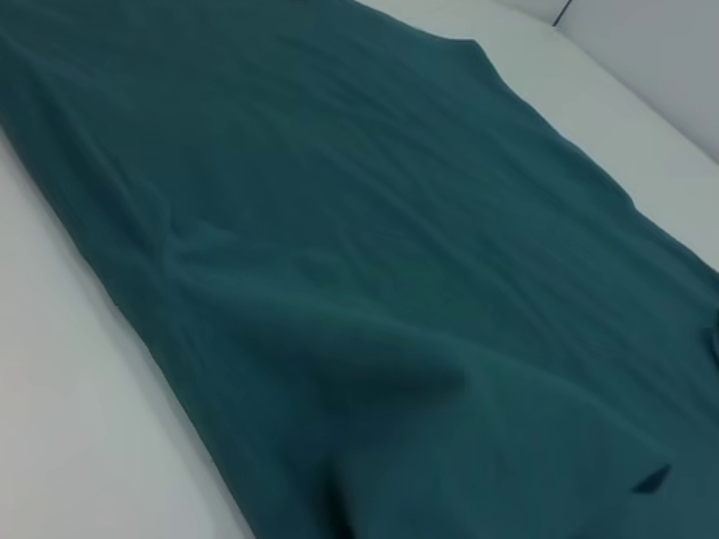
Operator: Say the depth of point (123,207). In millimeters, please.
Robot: Around 321 millimeters
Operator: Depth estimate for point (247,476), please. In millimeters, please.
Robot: Around 249 millimeters
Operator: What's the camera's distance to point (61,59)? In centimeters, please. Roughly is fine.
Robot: Around 41 centimeters
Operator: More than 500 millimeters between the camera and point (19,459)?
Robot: No
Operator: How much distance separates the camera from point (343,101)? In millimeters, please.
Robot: Around 569 millimeters
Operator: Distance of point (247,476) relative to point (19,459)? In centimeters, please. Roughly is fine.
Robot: Around 6 centimeters
